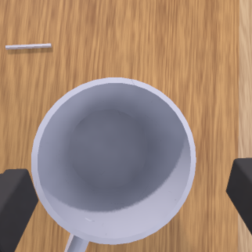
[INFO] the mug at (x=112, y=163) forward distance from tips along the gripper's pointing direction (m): 0.099
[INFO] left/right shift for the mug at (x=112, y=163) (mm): left: 16
